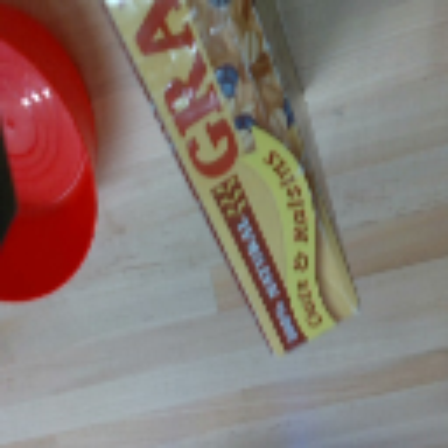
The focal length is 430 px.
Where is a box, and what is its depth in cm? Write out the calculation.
Location: (211, 71)
Opposite edges: (190, 179), (305, 125)
Apparent size = √((305 - 190)² + (179 - 125)²) = 127 px
Real size ≈ 3.6 cm
Distance = focal length · real size / apparent size = 430 · 3.6 / 127 = 12.2 cm
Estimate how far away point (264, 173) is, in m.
0.132
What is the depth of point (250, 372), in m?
0.371
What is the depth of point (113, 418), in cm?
39.1
